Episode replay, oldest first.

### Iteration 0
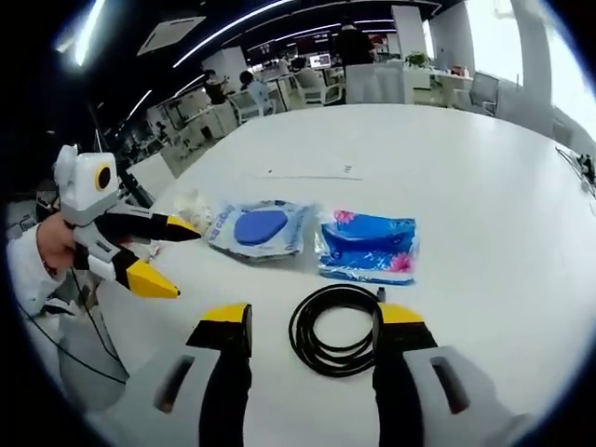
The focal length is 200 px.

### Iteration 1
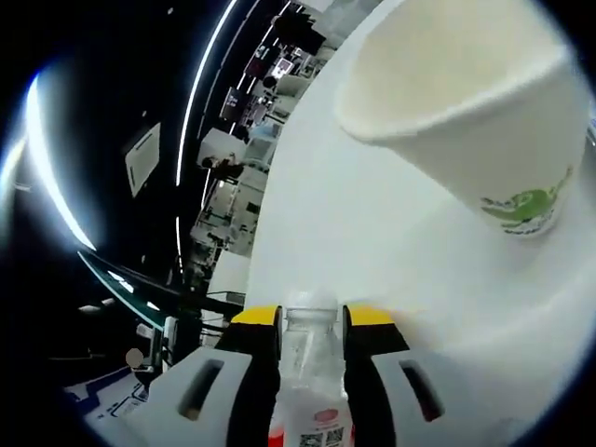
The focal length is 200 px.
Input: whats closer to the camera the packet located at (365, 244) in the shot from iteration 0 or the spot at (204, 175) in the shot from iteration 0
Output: packet located at (365, 244) in the shot from iteration 0

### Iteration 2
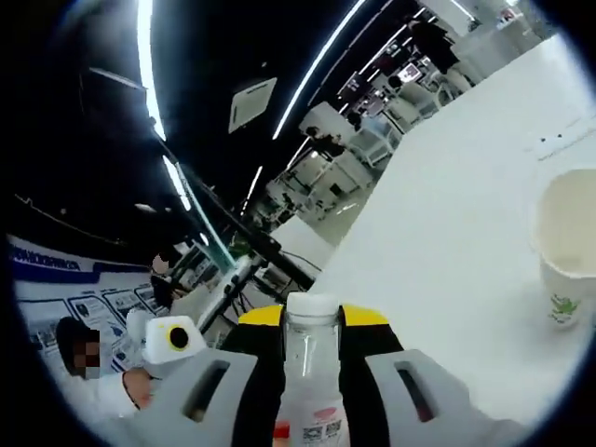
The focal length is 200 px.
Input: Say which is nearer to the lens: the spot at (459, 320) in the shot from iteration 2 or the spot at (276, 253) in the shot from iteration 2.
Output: spot at (459, 320) in the shot from iteration 2
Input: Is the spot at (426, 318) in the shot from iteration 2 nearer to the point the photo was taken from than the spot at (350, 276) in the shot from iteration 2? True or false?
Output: true
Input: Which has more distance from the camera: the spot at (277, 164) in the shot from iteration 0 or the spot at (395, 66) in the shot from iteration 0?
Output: spot at (395, 66) in the shot from iteration 0
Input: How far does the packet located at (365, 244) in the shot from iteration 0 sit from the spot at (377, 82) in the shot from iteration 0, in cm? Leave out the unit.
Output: 141.2
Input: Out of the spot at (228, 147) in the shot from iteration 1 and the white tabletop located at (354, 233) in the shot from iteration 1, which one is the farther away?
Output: spot at (228, 147) in the shot from iteration 1
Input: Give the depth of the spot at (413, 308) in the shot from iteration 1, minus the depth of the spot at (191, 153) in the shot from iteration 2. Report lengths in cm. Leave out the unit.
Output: -271.1
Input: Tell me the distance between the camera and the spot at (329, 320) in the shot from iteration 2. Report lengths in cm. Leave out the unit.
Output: 10.6
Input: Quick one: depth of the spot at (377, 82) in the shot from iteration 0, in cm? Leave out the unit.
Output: 112.4
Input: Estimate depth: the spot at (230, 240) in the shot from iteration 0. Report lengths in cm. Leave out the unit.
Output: 33.6
